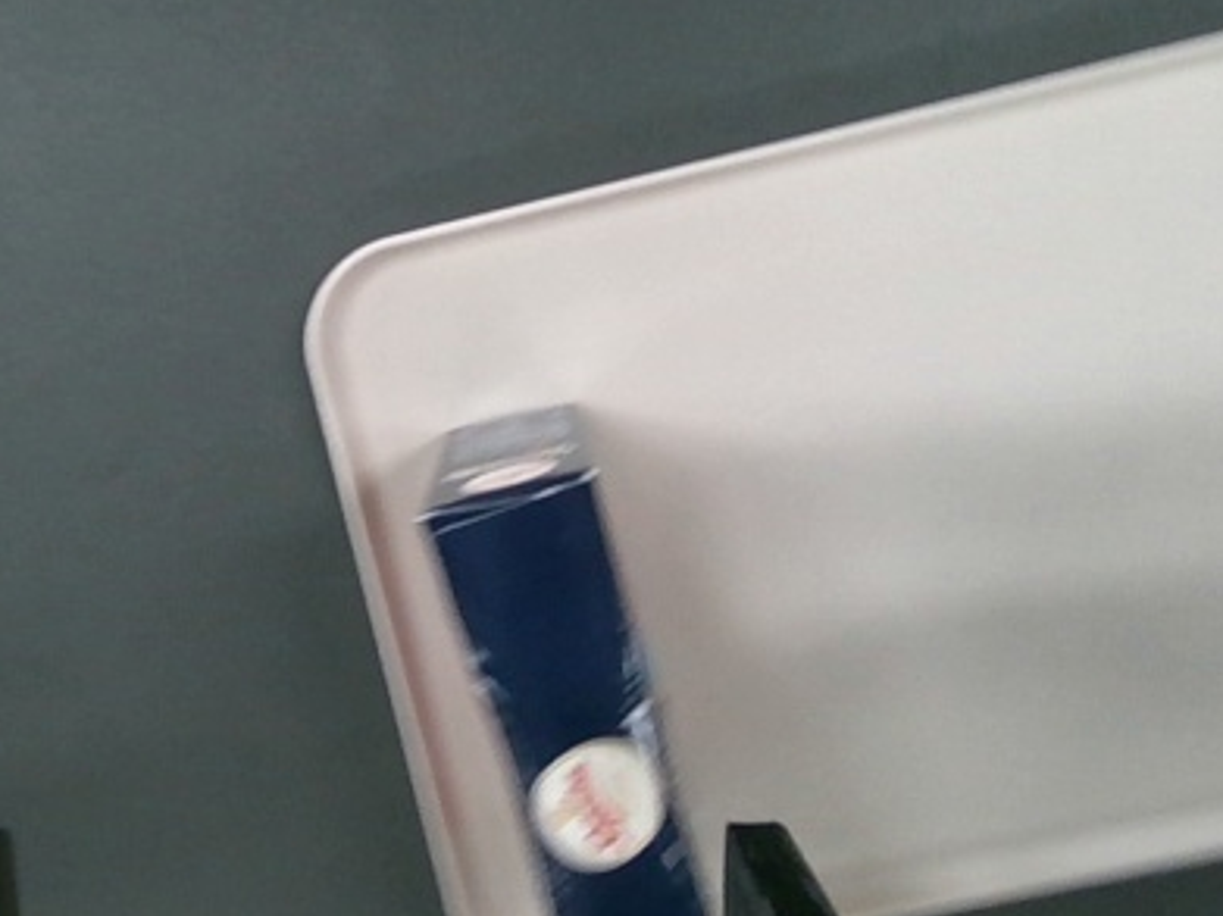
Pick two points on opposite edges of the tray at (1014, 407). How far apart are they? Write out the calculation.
Actual span ≈ 26.4 cm
Edges: (860, 125), (1049, 890)
Span in the image = √((1049 − 860)² + (890 − 125)²) = 788 px
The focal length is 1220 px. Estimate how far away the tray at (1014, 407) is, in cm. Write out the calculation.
Depth = focal length × actual span / span in the image = 1220 × 26.4 / 788 = 40.9 cm
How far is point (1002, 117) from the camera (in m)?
0.38
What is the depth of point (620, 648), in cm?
29.1
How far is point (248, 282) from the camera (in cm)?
39.5
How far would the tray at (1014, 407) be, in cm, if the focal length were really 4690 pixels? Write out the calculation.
Depth = focal length × actual span / span in the image = 4690 × 26.4 / 788 = 157.1 cm
